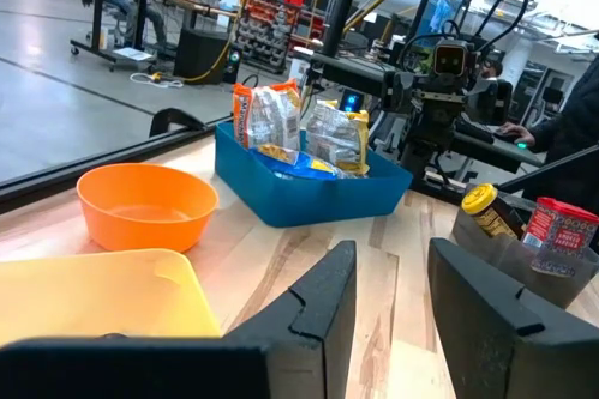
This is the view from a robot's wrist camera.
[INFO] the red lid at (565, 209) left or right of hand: right
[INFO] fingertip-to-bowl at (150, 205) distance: 37 centimetres
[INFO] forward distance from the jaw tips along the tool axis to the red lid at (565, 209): 31 centimetres
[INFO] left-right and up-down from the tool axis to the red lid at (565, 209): 23 centimetres right, 12 centimetres down
